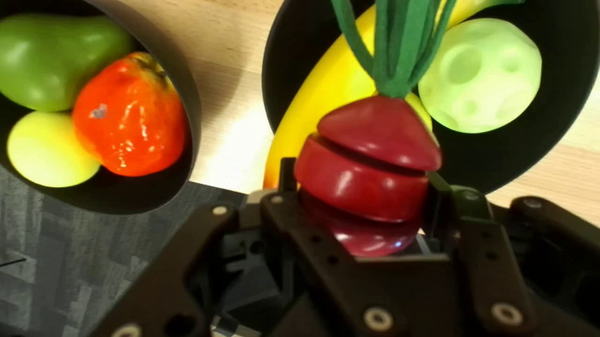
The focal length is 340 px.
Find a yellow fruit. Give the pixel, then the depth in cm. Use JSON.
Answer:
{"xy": [49, 150], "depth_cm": 24.0}

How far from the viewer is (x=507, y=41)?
18.5 cm

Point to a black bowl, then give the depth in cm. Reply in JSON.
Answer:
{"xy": [529, 164], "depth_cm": 21.4}

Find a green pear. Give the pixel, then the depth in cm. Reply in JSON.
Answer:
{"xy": [56, 61], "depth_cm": 21.9}

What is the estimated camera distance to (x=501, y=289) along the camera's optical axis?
0.243 feet

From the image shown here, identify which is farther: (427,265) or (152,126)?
(152,126)

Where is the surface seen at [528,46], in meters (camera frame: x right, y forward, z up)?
(0.123, 0.185, 0.067)

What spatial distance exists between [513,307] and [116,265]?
1.852m

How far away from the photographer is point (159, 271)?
0.087 meters

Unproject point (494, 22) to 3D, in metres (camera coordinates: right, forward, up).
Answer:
(0.108, 0.191, 0.083)

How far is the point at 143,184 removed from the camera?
28.6cm

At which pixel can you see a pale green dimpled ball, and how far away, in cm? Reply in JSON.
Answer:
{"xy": [480, 75], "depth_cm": 18.9}

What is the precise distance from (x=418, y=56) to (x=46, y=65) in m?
0.225

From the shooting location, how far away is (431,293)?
0.081m

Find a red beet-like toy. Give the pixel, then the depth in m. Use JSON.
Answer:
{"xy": [368, 187], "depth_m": 0.125}

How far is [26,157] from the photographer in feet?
0.786

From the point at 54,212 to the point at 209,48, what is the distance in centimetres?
164.0

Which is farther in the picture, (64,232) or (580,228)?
(64,232)

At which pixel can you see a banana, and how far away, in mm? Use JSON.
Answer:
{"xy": [318, 94], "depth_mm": 190}

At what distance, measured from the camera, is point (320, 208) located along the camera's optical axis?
0.435ft

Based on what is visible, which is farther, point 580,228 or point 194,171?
point 194,171

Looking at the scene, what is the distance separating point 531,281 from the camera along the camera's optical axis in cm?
11.6

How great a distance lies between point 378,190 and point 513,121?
0.147 metres
